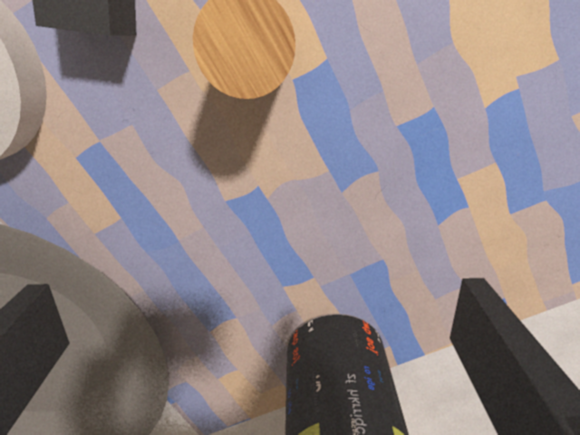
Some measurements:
Query: How far forward, along the gripper's axis, is the cylinder at 244,45 from the tips of the jaws?
Result: around 0.078 metres
Query: Break down the path from the hand to the can at 340,381 into its three gripper-frame parts.
Result: right 0.038 metres / down 0.122 metres / forward 0.084 metres
Query: Gripper-to-plate at 100,353 alignment offset, please.
Result: left 0.139 metres / down 0.164 metres
Query: Gripper pointing at point 375,66 with under 0.032 metres of offset from its axis? (yes/no)
Result: no
